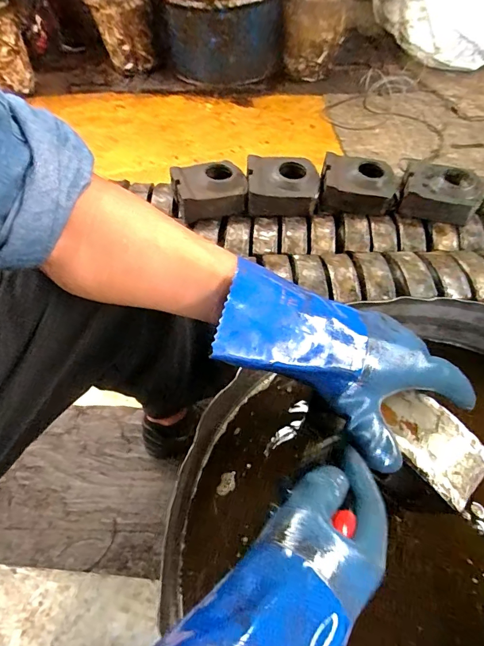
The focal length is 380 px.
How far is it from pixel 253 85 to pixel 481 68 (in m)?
1.291

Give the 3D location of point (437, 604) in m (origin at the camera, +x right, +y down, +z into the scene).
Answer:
(0.199, 0.287, 0.373)

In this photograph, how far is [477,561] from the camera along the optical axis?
0.392 metres

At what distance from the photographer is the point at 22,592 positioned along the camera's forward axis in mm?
633

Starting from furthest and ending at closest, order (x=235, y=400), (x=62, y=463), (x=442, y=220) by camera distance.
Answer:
(x=442, y=220), (x=62, y=463), (x=235, y=400)

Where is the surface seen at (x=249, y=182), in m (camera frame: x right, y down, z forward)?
(0.021, -0.368, 1.032)

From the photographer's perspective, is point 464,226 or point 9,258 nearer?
point 9,258

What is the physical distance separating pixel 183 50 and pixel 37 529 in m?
2.255

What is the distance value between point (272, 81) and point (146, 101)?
709mm

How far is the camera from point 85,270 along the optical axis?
0.317 m

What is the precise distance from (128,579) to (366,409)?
585 mm

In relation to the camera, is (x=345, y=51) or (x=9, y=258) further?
(x=345, y=51)

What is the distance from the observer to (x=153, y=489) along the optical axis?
74.7 centimetres

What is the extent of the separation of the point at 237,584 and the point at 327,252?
0.888 m

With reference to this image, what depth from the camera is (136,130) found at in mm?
1887

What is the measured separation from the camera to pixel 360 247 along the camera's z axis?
3.242 ft

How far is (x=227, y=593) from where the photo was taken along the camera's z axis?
187 mm

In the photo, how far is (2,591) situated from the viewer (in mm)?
633

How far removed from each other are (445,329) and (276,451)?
0.307 m

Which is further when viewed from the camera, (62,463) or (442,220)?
(442,220)

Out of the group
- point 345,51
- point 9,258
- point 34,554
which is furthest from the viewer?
point 345,51

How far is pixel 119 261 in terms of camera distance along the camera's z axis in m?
0.309

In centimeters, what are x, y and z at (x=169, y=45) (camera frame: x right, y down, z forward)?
(-38.4, -145.7, 210.3)
